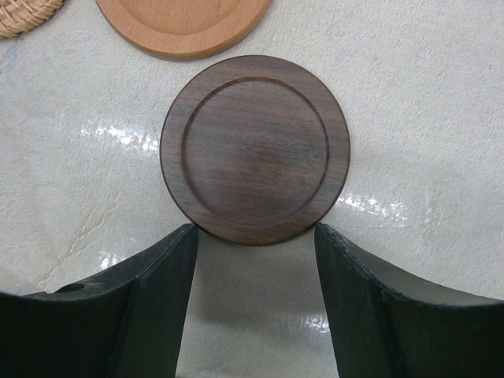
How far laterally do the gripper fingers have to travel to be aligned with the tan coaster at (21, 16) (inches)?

Left 4.5 in.

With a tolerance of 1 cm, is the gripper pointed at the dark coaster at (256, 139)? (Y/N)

N.

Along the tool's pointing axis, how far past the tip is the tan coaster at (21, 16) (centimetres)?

Approximately 7.9 cm.

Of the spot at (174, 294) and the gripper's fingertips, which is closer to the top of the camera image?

The gripper's fingertips.

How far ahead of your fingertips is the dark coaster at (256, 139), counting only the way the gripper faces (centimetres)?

Approximately 3.1 cm.

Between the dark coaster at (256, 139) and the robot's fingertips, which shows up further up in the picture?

The dark coaster at (256, 139).

